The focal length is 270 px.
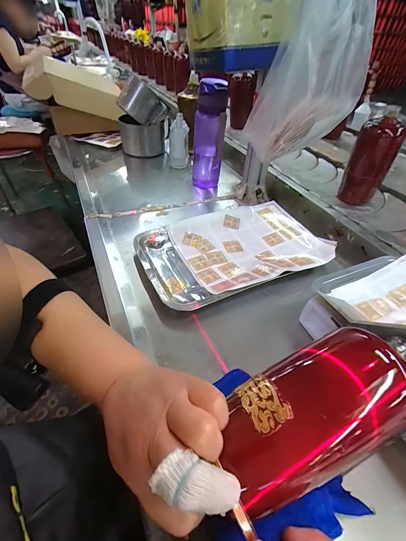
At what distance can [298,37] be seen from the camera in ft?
1.224

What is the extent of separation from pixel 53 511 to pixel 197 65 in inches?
25.42

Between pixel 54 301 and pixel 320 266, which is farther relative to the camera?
pixel 320 266

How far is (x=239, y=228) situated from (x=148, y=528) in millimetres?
474

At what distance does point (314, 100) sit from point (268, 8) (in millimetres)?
145

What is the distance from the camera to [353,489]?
0.250m

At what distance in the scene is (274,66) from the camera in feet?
1.360

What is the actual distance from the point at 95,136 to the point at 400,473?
1110mm

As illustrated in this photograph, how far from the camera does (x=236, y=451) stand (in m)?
0.194

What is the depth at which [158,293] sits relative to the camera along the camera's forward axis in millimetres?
393

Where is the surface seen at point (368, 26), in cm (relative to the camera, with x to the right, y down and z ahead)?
(23.0, -34.0, 37.0)

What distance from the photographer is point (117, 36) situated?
1.973m

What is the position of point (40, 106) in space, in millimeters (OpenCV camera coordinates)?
(-1140, -1147, 1860)

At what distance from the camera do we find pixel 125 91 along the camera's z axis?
2.421 feet

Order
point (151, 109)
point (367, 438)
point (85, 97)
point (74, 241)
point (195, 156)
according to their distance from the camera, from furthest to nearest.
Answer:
point (74, 241) → point (85, 97) → point (151, 109) → point (195, 156) → point (367, 438)

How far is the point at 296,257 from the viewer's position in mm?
481

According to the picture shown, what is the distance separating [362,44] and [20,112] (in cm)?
239.6

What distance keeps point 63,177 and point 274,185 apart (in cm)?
207.3

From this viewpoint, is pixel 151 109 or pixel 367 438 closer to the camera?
pixel 367 438

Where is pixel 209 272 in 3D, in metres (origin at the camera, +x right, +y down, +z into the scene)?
(0.012, 0.004, 0.459)

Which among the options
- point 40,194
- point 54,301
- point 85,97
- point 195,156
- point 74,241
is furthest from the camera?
point 40,194

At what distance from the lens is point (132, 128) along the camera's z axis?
2.531ft

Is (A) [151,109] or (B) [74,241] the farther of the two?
(B) [74,241]
